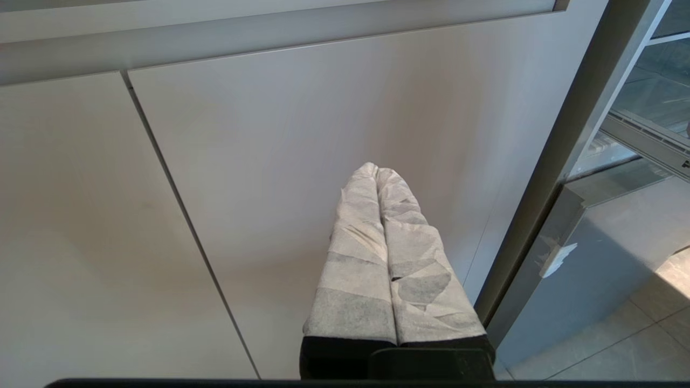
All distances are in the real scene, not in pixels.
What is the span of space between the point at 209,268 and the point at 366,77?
279mm

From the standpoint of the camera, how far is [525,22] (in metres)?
0.358

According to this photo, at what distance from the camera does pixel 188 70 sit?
26.8 centimetres

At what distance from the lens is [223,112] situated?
0.985 ft

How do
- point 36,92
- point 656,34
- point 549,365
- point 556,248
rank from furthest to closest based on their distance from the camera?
point 549,365 → point 556,248 → point 656,34 → point 36,92

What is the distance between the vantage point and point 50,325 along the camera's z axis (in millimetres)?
376

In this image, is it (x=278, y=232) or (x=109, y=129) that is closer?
(x=109, y=129)

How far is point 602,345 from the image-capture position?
112.6cm

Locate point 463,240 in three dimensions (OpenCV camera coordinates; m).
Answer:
(0.218, 0.078, 0.623)

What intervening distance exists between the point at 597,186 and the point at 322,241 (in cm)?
45.6

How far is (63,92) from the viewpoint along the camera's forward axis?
248mm

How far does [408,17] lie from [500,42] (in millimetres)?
119

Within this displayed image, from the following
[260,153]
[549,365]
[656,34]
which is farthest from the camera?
[549,365]

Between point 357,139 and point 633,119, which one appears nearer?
point 357,139

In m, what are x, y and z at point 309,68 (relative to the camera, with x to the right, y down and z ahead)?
(-0.026, -0.110, 0.304)

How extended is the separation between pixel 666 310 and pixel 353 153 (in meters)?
1.461

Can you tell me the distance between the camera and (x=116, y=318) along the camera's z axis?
407 mm

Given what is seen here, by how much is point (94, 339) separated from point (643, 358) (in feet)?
4.802

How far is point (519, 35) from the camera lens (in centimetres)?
36.8

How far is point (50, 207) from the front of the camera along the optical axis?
0.972 feet

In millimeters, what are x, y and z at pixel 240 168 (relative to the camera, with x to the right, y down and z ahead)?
(-97, -26, 343)

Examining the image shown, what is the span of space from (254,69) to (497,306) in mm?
789
